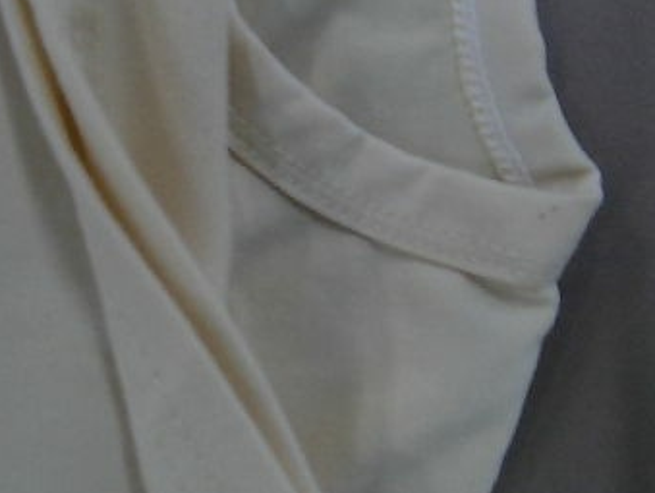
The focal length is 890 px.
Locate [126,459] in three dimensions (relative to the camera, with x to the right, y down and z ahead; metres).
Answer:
(-0.037, 0.039, 0.162)

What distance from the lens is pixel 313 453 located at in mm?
165

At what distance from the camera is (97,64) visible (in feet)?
0.538

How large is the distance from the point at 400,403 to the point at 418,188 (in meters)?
0.040

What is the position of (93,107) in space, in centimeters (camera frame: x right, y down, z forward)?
(-4.2, -2.5, 16.1)

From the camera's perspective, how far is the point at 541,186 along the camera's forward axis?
170 mm

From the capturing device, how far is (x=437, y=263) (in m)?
0.167

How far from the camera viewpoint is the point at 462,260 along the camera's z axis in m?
0.166

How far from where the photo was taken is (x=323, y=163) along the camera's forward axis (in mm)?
167

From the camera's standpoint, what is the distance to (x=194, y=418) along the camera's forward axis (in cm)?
15.6

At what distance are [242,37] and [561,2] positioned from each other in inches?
2.44

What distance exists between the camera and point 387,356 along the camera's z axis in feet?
0.545

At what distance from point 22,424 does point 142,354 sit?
0.026 m

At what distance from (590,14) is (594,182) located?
33mm

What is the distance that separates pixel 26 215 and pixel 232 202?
0.122 ft

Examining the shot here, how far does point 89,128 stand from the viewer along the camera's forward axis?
0.525 feet

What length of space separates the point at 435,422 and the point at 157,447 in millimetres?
51

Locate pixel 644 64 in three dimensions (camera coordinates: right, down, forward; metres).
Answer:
(0.062, -0.035, 0.176)
